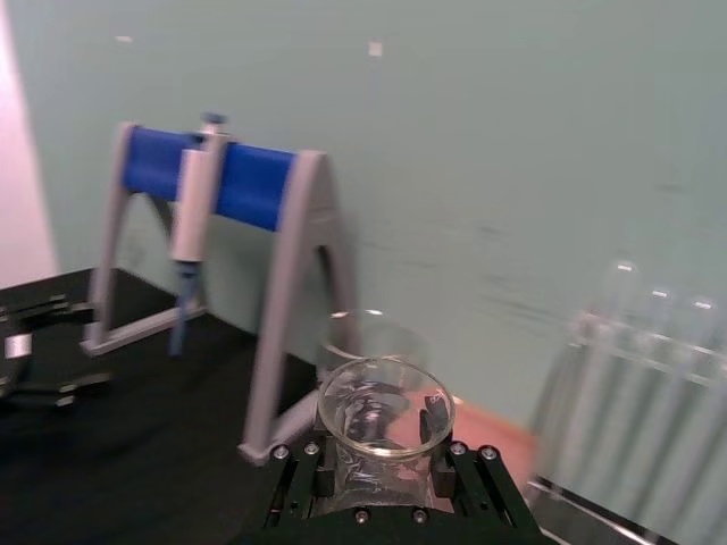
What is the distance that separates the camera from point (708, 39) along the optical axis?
0.887 ft

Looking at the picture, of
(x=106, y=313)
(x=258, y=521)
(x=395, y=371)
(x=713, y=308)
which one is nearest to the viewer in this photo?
(x=258, y=521)

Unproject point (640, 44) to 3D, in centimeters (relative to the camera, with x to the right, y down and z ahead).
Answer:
(18.3, -14.9, 29.0)

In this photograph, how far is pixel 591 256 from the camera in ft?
1.123

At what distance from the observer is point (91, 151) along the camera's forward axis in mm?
762

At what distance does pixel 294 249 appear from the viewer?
369mm

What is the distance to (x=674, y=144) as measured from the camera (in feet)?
0.962

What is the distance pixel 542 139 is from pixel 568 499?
31.0 cm

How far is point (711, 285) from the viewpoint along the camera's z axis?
11.88 inches

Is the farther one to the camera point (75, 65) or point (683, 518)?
point (75, 65)

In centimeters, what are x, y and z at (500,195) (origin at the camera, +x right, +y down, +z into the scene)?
(11.6, -6.4, 37.1)

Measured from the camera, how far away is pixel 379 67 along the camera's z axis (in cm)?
40.5

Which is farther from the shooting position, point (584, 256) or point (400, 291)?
point (400, 291)

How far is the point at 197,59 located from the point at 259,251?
247 millimetres

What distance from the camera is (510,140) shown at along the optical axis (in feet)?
1.162

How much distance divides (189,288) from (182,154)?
0.137 meters

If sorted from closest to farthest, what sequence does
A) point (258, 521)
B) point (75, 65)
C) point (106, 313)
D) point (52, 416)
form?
1. point (258, 521)
2. point (52, 416)
3. point (106, 313)
4. point (75, 65)

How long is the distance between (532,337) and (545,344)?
12 millimetres

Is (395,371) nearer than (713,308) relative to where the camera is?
Yes

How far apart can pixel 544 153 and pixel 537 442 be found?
24.1 centimetres

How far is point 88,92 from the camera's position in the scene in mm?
712

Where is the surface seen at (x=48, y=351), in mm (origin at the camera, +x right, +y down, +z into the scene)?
(-381, 96, 541)

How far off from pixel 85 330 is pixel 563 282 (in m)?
0.585
